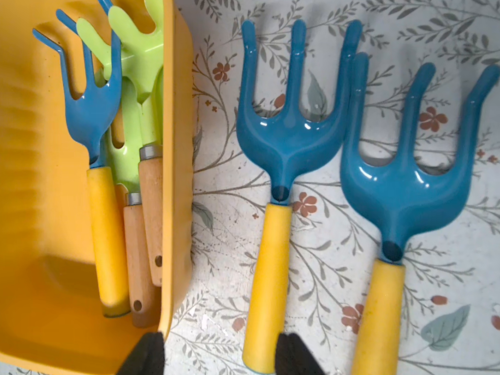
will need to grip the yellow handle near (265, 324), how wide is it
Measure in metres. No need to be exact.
0.02 m.
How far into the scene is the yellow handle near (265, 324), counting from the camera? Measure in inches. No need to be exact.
8 in.
